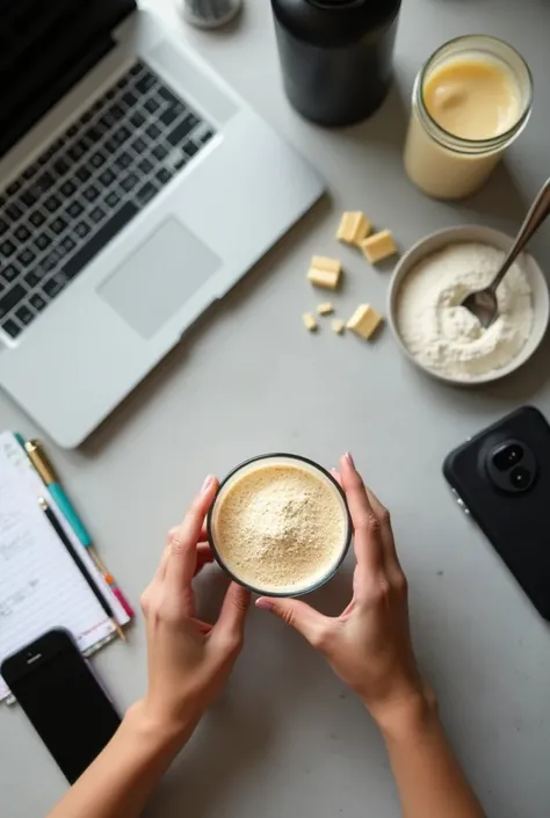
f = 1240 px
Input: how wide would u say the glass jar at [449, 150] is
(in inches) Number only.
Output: 2.8
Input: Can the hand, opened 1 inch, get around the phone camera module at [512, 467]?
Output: No
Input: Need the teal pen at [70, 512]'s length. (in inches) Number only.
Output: 6.1
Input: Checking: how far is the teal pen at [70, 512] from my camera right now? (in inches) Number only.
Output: 35.2
